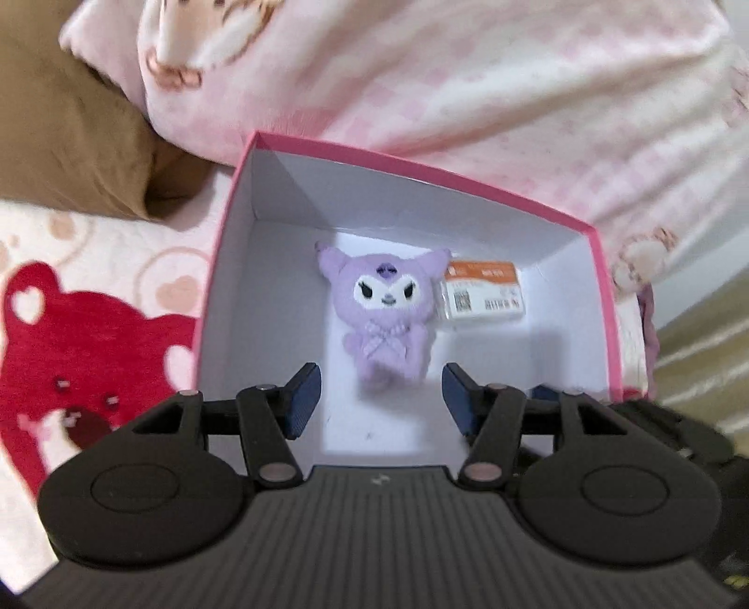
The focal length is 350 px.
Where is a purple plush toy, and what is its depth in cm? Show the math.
Location: (383, 294)
Edge pixels: (377, 383), (383, 254)
Apparent size = sqrt((383 - 377)**2 + (383 - 254)**2) = 129 px
Physical size ~ 9.8 cm
Depth = focal length * physical size / apparent size = 350 * 9.8 / 129 = 26.6 cm
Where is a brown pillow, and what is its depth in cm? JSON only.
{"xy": [89, 166], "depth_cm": 18.5}
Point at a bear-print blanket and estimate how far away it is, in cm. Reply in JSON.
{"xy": [102, 299], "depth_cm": 21.2}
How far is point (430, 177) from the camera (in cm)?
22.4
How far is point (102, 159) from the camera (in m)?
0.185
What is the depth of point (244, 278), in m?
0.261
